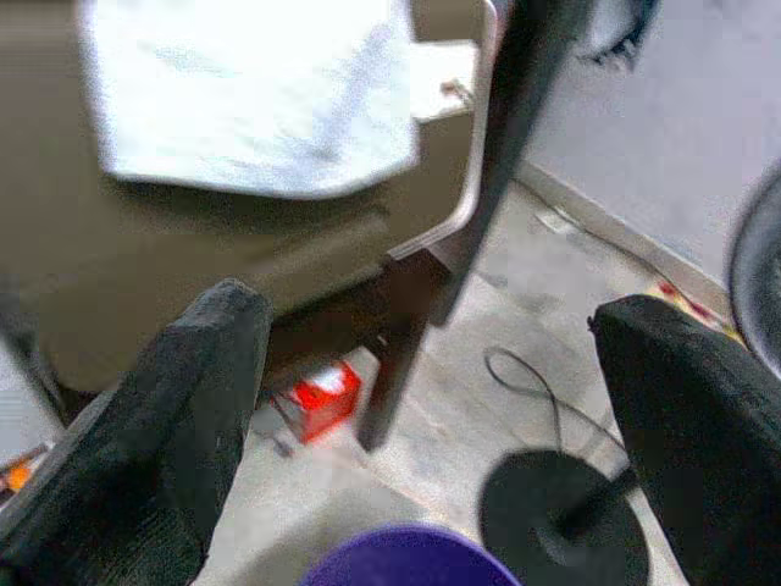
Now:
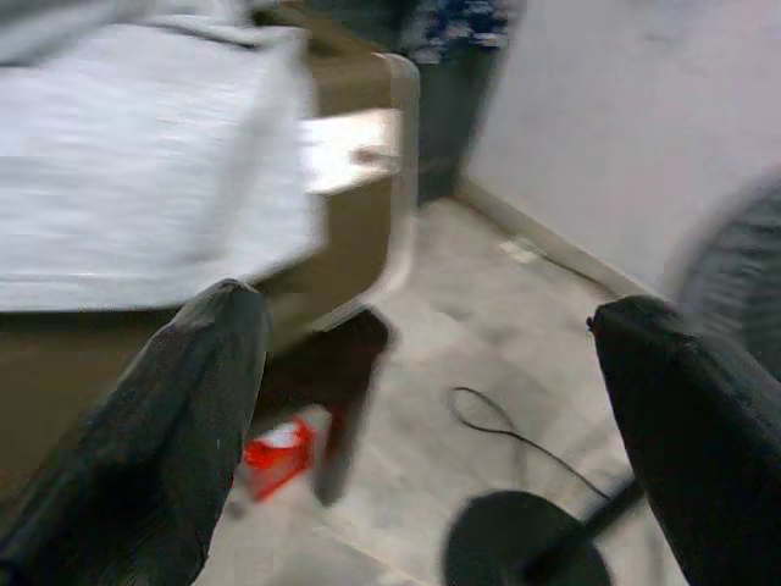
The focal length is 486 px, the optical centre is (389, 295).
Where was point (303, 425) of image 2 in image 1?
[349, 373]
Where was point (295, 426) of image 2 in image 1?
[342, 373]
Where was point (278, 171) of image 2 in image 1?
[388, 87]
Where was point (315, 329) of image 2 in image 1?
[391, 254]
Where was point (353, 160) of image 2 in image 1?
[442, 91]
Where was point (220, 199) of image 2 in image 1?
[343, 104]
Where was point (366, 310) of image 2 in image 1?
[428, 251]
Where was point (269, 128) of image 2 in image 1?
[384, 44]
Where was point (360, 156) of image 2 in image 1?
[447, 88]
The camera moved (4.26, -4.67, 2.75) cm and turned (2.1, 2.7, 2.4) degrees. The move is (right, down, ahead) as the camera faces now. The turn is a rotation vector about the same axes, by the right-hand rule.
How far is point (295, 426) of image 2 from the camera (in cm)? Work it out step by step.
Match in image 1: (342, 373)
Lens distortion: small
Corrected for the turn = (342, 373) rotated by (-2.1, -2.7, -2.4) degrees = (322, 394)
Parallax in y = 394 - 426 = -32 px
Pixels from centre = 394 - 295 = 99 px
Depth = (focal length * move down - pixels from centre * move ahead) / parallax = (486 * (-4.67) - 99 * 2.75) / (-32) = (-2269.62 - 272.25) / (-32) = -2541.87 / (-32) = 79.4 cm
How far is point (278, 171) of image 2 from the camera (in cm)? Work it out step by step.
Match in image 1: (388, 87)
Lens distortion: small
Corrected for the turn = (388, 87) rotated by (-2.1, -2.7, -2.4) degrees = (357, 108)
Parallax in x = 357 - 278 = 79 px
Pixels from centre = 357 - 389 = -32 px
Depth = (focal length * move right - pixels from centre * move ahead) / parallax = (486 * 4.26 - (-32) * 2.75) / 79 = (2070.36 - (-88)) / 79 = 2158.36 / 79 = 27.3 cm
